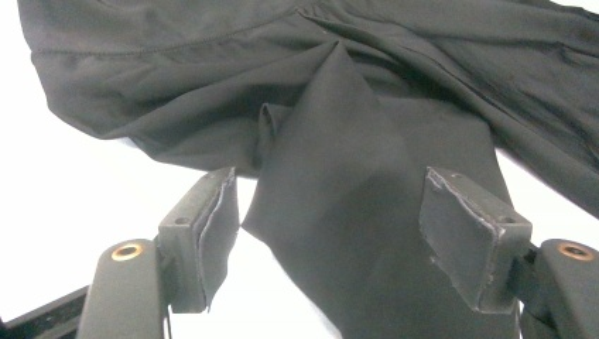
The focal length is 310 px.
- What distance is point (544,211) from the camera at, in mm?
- 173 millimetres
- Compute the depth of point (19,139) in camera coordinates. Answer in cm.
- 15.4 centimetres
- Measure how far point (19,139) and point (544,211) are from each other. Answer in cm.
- 28.5 centimetres
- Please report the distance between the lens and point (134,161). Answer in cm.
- 15.6 centimetres
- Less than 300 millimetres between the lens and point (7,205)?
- Yes
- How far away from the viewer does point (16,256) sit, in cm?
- 12.8 centimetres
